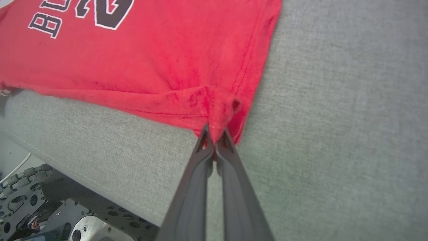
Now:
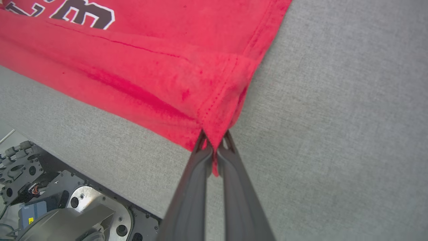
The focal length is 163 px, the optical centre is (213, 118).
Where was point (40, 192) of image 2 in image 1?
[41, 227]
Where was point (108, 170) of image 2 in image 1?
[110, 169]
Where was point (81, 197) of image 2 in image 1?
[84, 229]
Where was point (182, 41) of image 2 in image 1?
[194, 8]
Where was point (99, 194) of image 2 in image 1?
[104, 225]
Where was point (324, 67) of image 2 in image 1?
[357, 12]
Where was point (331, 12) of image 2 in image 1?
out of view
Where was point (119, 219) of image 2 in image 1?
out of view
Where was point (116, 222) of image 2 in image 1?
out of view
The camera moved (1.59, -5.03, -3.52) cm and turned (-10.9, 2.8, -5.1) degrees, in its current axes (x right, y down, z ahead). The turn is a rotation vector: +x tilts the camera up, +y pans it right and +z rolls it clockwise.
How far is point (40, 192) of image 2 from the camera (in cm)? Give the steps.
Match in image 1: (41, 227)
Lens distortion: too large to triangulate
Estimated depth ≈ 41.5 cm
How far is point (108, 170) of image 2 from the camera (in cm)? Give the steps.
Match in image 1: (110, 169)
Lens distortion: small
Corrected for the turn = (110, 169) rotated by (10.9, -2.8, 5.1) degrees = (100, 128)
Parallax in y = 128 - 170 = -42 px
Pixels from centre = 128 - 118 = 10 px
Depth = (focal length · move down - pixels from centre · move ahead) / parallax = (163 · (-5.03) - 10 · (-3.52)) / (-42) = (-819.89 - (-35.2)) / (-42) = -784.69 / (-42) = 18.7 cm
